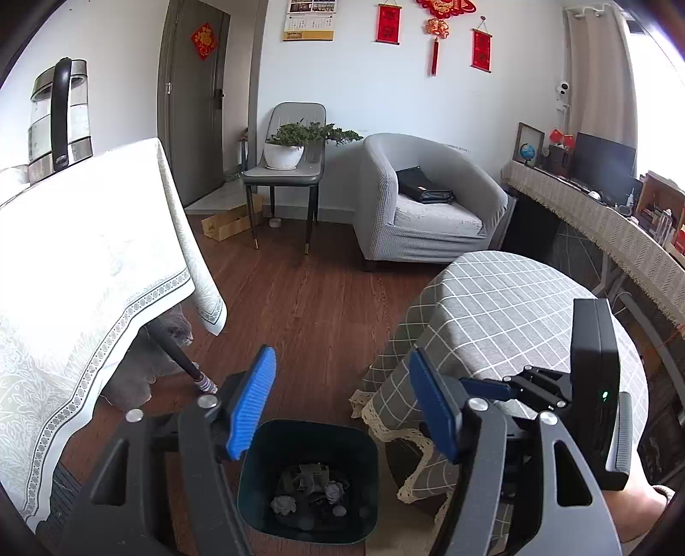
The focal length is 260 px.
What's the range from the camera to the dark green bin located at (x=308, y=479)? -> Around 51.6 cm.
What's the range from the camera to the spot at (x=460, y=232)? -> Around 114.3 cm.
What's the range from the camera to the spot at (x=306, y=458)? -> Around 52.8 cm.
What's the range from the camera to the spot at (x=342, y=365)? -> Around 86.1 cm.
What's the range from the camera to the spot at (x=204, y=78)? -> Around 161.1 cm.
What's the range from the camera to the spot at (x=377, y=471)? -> Around 34.7 cm.
